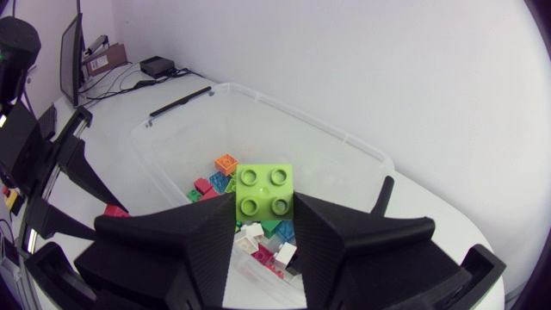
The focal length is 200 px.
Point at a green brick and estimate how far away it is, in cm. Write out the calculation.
Position in the image: (264, 192)
Edge pixels: (235, 192), (293, 192)
Size in pixels = 293 - 235 = 58 px
True size ≈ 3.0 cm
Depth = focal length · true size / size in pixels = 200 · 3.0 / 58 = 10.3 cm
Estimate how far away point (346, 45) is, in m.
0.380
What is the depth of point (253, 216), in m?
0.097
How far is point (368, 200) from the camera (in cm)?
19.2
